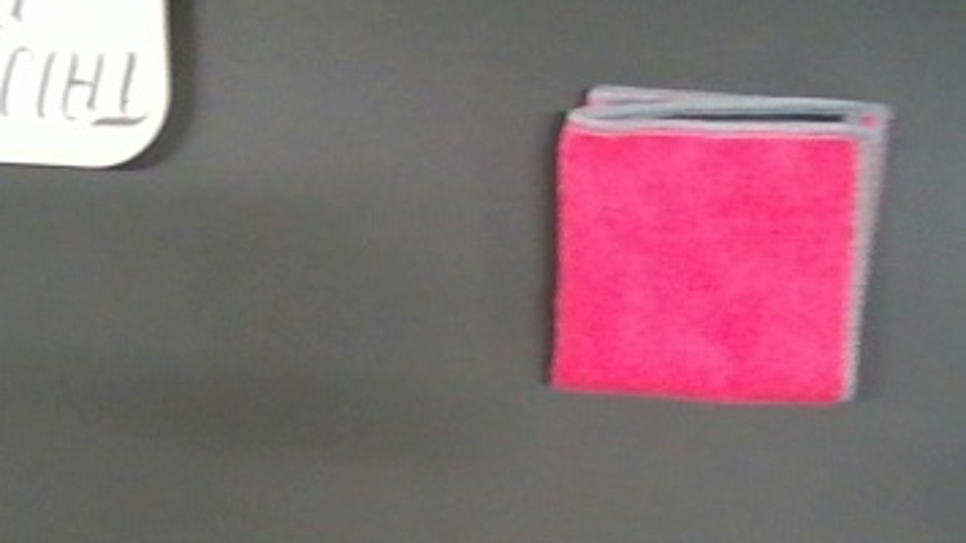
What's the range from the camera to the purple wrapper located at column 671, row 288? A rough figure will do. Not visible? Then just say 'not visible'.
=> not visible
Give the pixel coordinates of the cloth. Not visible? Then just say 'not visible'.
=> column 717, row 253
